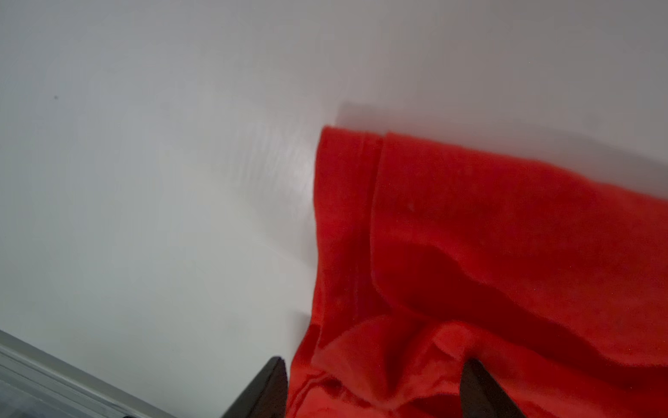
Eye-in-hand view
The range offset of the spot at pixel 70,232 beyond the spot at pixel 228,128 is 5.3 centimetres.
The depth at the spot at pixel 441,410 is 11.0 centimetres.
The spot at pixel 425,179 is at a depth of 7.3 centimetres.
The z-distance from the camera to the spot at pixel 558,332 is 7.6 centimetres.
A string stretched from the spot at pixel 70,232 to the spot at pixel 425,179 would measure 16.7 centimetres.
Relative to the camera, the spot at pixel 127,7 sits at a depth of 8.7 centimetres.
